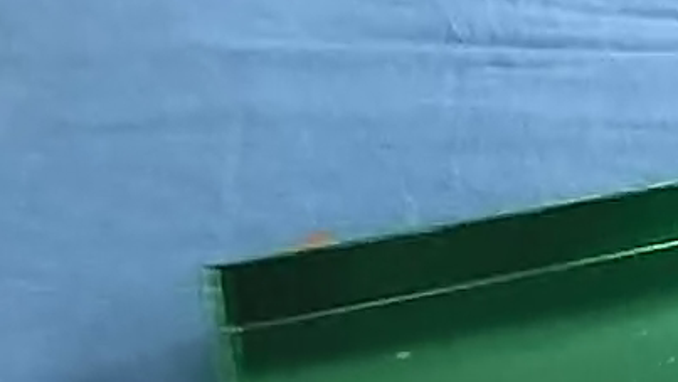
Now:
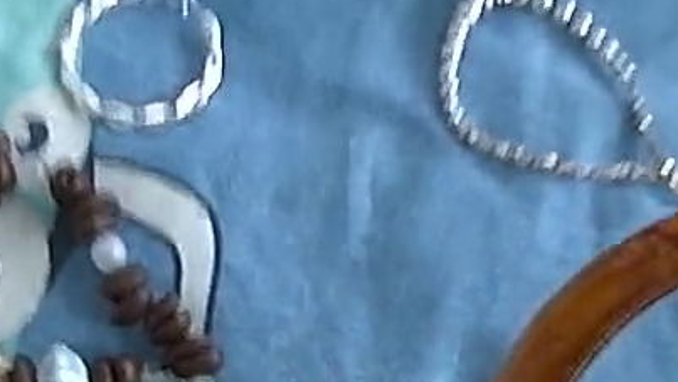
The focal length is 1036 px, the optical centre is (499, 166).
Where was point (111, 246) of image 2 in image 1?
out of view
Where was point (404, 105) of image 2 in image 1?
out of view
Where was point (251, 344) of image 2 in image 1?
out of view
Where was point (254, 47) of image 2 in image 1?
out of view
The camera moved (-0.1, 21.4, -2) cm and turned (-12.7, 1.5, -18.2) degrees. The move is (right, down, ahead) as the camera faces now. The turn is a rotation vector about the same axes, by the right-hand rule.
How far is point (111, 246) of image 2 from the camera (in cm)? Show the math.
Same point in image 1: out of view, so can't triangulate
Depth: about 20.6 cm
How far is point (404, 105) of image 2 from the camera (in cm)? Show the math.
Same point in image 1: out of view, so can't triangulate
Depth: about 24.4 cm
